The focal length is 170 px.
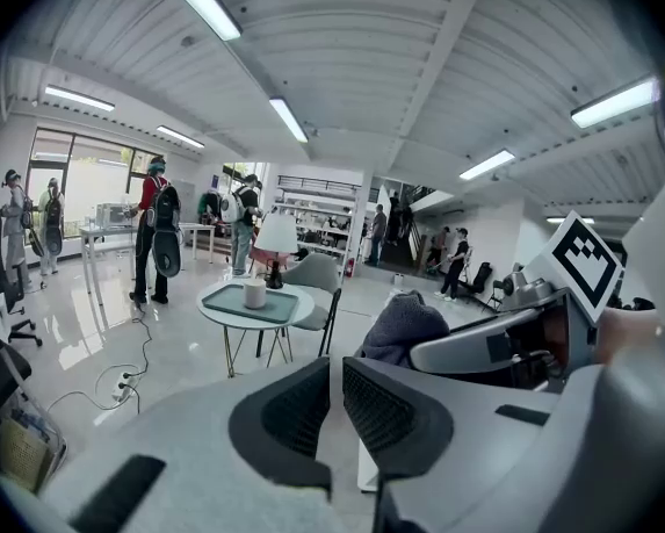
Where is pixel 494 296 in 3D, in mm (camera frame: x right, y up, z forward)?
(3692, -657, 3102)

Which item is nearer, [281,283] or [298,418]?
[298,418]

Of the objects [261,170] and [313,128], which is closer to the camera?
[313,128]

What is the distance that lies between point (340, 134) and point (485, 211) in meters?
4.251

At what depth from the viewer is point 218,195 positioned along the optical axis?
456.5 cm

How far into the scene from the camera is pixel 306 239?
12.853 ft

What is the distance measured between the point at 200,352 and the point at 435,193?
623.7cm

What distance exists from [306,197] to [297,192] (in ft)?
0.969

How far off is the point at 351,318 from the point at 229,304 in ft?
5.712

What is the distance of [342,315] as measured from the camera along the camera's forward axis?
218.2 cm

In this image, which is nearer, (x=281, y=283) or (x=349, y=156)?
(x=281, y=283)

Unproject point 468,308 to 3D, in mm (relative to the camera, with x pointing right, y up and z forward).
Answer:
(3066, -924, 3312)

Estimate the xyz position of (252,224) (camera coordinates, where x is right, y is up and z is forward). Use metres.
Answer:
(-1.287, 0.679, 2.660)

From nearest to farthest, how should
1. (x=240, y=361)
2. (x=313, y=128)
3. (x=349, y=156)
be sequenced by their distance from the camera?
(x=240, y=361) → (x=313, y=128) → (x=349, y=156)

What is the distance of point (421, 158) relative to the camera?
2959mm

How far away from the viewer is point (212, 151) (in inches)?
141.33

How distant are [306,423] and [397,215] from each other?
6.009 metres

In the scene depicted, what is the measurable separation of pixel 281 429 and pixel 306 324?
99.6cm

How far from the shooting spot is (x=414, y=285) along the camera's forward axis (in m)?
4.176

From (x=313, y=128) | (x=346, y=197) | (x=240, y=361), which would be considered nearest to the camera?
(x=240, y=361)

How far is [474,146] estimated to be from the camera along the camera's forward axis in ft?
6.554

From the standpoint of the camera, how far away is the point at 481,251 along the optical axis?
389.0 centimetres

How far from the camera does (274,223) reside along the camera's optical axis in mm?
757
